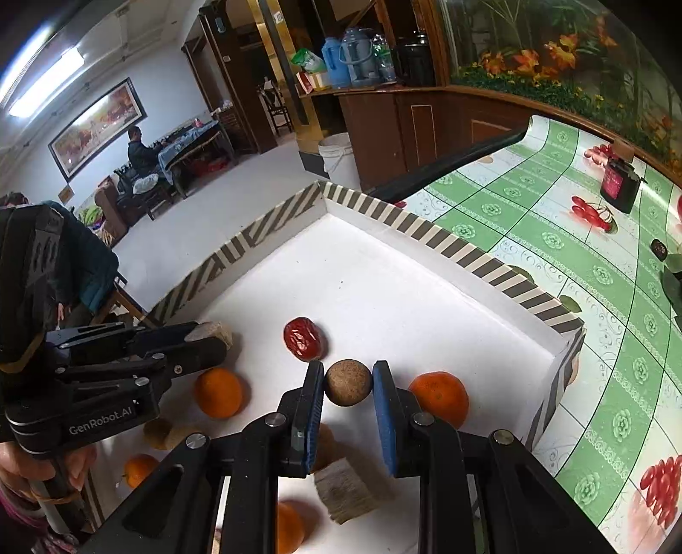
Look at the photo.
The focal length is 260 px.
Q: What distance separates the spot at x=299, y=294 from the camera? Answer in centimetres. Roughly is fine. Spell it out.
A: Nineteen centimetres
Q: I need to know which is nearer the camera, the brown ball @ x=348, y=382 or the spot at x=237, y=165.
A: The brown ball @ x=348, y=382
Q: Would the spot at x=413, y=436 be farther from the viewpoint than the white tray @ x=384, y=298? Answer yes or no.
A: No
